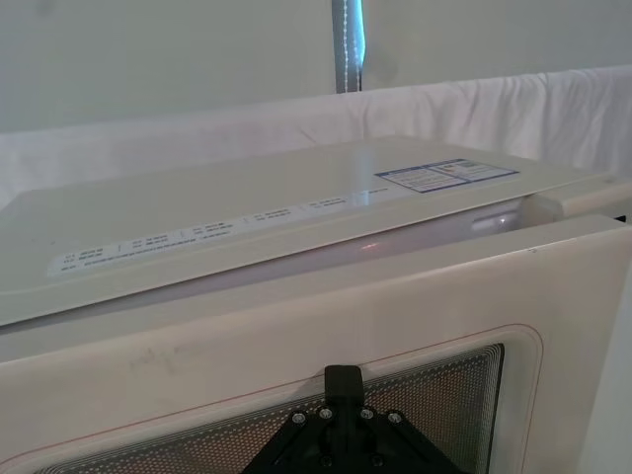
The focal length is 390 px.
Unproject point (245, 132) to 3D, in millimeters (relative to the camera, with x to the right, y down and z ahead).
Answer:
(-95, -136, 508)

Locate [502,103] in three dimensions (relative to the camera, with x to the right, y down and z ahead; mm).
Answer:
(302, -222, 640)

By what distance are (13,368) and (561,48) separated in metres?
1.211

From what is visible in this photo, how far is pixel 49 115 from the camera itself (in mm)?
624

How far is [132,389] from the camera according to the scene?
0.159 metres

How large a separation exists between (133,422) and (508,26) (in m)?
1.060

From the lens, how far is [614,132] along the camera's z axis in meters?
0.751

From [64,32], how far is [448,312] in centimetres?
71.0

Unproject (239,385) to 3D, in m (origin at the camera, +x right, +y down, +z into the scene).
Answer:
(-0.034, 0.064, 0.169)

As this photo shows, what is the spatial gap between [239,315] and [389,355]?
0.072 m

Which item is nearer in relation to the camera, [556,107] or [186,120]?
[186,120]

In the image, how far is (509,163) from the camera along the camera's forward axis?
0.326 metres

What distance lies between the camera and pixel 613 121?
29.15 inches

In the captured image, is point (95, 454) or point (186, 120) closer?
point (95, 454)

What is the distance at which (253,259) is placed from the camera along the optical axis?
19.5 centimetres

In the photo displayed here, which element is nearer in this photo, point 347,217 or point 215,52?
point 347,217

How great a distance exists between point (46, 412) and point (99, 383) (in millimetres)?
23

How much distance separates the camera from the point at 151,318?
6.42 inches

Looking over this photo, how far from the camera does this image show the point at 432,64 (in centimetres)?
86.6

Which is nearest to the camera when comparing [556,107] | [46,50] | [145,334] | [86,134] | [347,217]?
[145,334]

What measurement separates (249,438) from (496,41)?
3.308 feet

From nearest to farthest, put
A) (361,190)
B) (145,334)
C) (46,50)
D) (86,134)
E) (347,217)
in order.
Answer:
(145,334), (347,217), (361,190), (86,134), (46,50)

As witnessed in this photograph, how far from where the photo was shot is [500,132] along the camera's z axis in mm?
655
